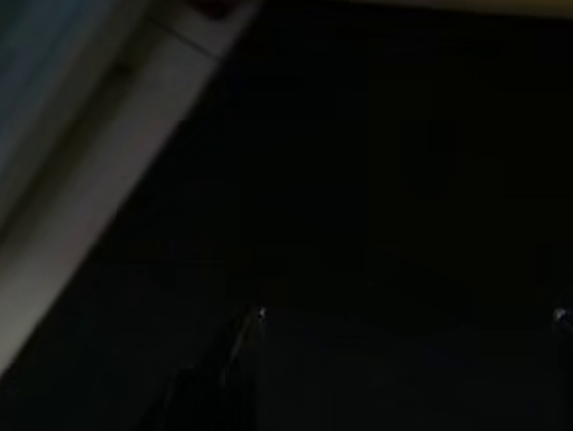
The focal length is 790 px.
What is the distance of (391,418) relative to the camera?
0.631 meters

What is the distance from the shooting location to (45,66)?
64.1 cm

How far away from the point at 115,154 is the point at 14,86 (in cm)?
10.8

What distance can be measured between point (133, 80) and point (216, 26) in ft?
0.290

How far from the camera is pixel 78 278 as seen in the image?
69.1cm

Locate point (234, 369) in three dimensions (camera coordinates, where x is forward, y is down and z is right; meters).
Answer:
(0.096, 0.018, -0.006)

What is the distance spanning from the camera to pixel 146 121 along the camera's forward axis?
709 mm

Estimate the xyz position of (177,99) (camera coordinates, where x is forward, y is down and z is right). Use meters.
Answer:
(0.709, -0.102, -0.095)

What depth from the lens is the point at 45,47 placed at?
0.640 meters

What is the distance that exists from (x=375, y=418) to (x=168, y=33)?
0.380 meters

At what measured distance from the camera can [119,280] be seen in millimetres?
687

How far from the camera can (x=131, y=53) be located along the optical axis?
72.1 centimetres

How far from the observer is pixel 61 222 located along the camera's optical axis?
70.2 centimetres

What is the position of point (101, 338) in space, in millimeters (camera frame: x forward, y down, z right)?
(680, 103, -153)

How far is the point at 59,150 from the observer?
71.3cm

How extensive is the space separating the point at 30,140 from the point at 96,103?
0.085 meters
